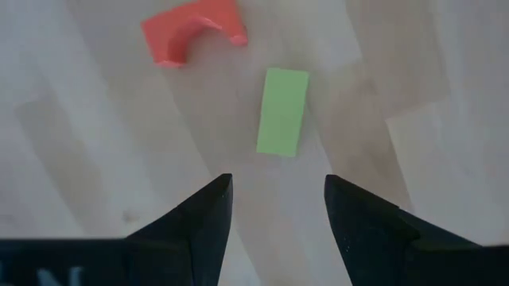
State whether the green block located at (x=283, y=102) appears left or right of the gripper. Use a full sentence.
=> With respect to the fingers, the green block located at (x=283, y=102) is located on the right.
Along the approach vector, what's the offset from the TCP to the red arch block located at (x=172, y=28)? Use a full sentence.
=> In the pointing direction, the distance still to close between the jaws and the red arch block located at (x=172, y=28) is 3.1 inches.
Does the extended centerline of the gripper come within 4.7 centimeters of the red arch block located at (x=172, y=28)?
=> Nope
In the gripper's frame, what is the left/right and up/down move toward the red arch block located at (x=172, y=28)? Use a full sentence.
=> The alignment correction needed for the red arch block located at (x=172, y=28) in the end effector's frame is 2.4 inches left and 2.6 inches up.
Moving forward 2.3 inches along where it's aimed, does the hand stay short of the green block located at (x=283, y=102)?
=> Yep
